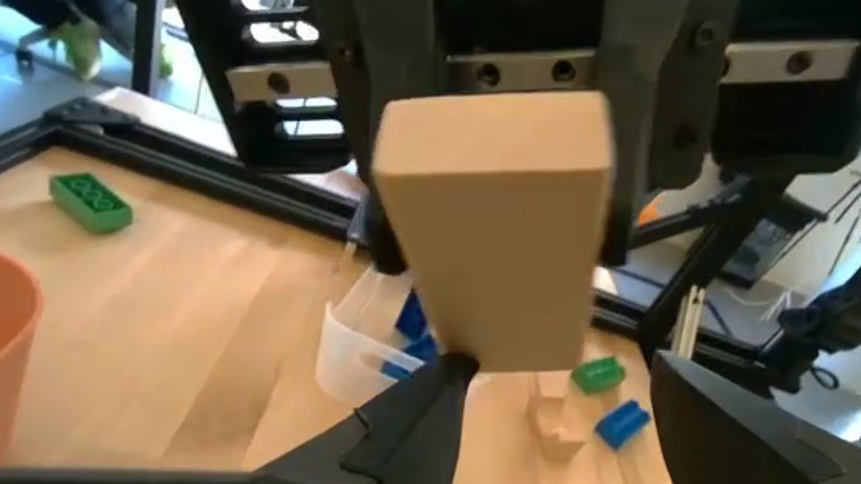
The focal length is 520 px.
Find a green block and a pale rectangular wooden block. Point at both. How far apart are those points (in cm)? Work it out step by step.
Green block: pixel (80, 193), depth: about 47.7 cm
Pale rectangular wooden block: pixel (490, 163), depth: about 7.9 cm
Gap in the image plane: about 40.1 cm
Depth gap = 47.7 - 7.9 = 39.8 cm
Straight-line distance = sqrt(gap in the image plane^2 + depth gap^2) = sqrt(40.1^2 + 39.8^2) = 56.5 cm
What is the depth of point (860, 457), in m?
0.06
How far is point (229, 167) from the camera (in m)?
0.62
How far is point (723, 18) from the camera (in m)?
0.13
